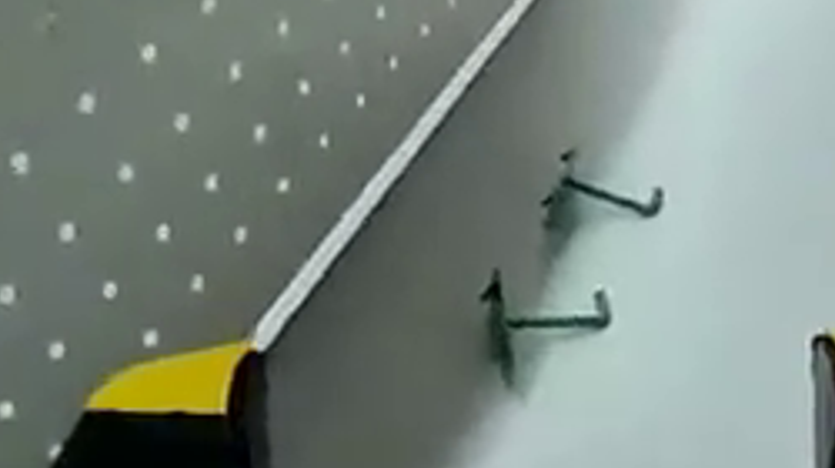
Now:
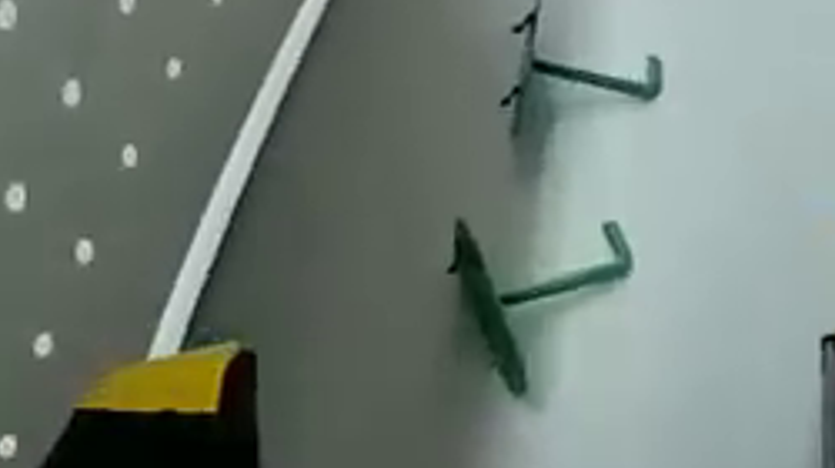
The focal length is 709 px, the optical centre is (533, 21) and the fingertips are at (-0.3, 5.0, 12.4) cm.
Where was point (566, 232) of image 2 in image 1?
[567, 304]
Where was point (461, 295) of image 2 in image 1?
[485, 323]
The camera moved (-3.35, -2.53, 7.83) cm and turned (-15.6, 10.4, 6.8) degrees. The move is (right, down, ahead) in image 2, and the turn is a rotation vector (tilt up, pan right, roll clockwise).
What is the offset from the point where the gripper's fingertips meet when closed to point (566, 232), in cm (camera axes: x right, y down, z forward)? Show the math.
Same point in image 1: (567, 304)
Lens distortion: small
Corrected for the turn = (567, 304) rotated by (15.6, -10.4, -6.8) degrees = (460, 100)
Disparity in y = 100 - 232 = -132 px
Pixels from centre = 100 - 21 = 79 px
Depth = (focal length * move down - pixels from centre * move ahead) / disparity = (709 * (-2.53) - 79 * 7.83) / (-132) = (-1793.77 - 618.57) / (-132) = -2412.34 / (-132) = 18.3 cm
Right of the camera ~ 0.9 cm
Down from the camera ~ 5.6 cm
Offset = (right, down, depth) - fingertips = (0.9, 5.6, 18.3) - (-0.3, 5.0, 12.4) = (1.2, 0.6, 5.9) cm
Between the fingers? no
